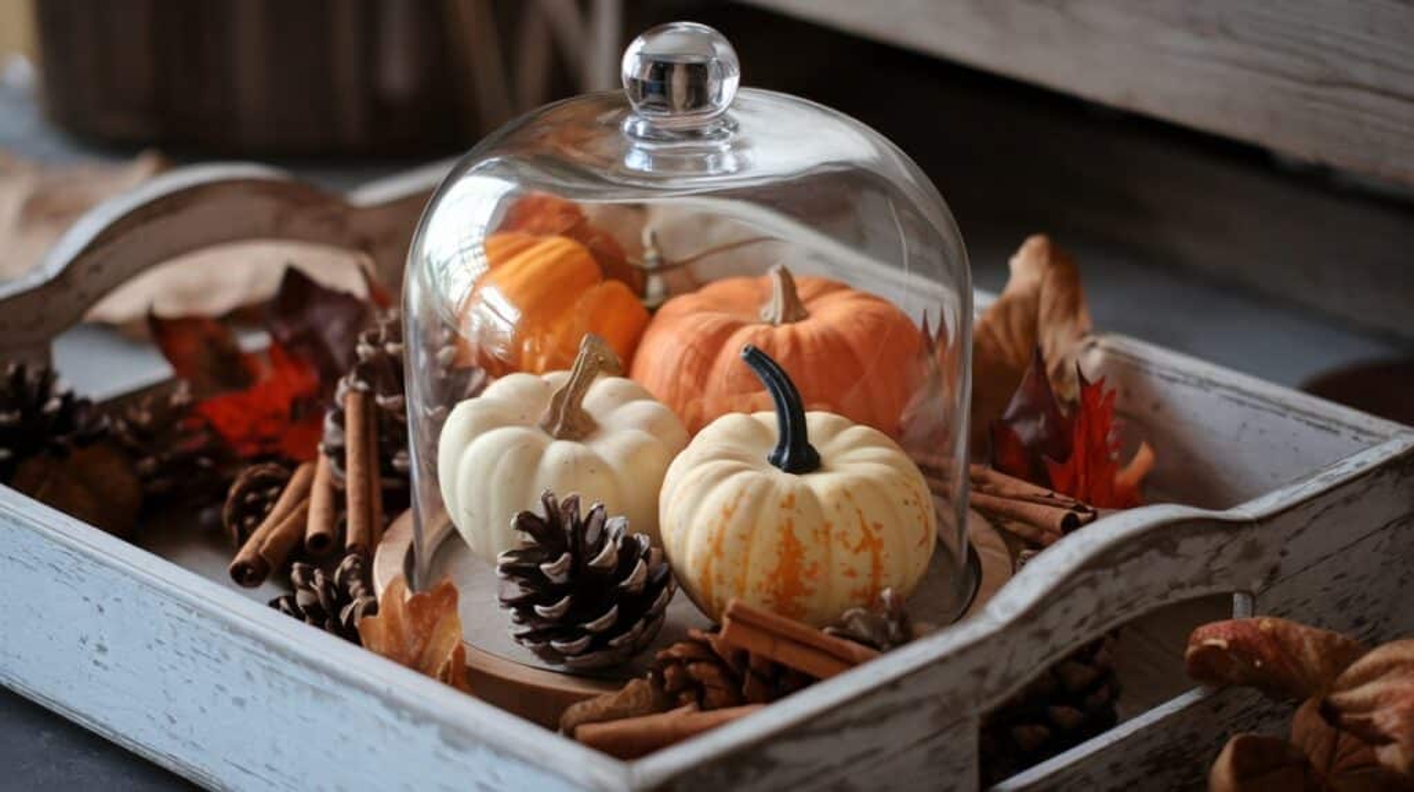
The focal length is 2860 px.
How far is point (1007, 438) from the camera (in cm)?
101.3
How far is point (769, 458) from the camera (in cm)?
88.8
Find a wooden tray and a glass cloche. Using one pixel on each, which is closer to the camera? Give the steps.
Wooden tray: at (561, 686), depth ~ 87.6 cm
Glass cloche: at (698, 341), depth ~ 96.8 cm
Compare the depths: 87.6 < 96.8
Answer: wooden tray
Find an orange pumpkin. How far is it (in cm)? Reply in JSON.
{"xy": [789, 330], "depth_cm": 96.4}
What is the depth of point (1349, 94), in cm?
111.4
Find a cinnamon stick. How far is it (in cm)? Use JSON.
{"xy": [655, 730], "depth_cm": 83.5}
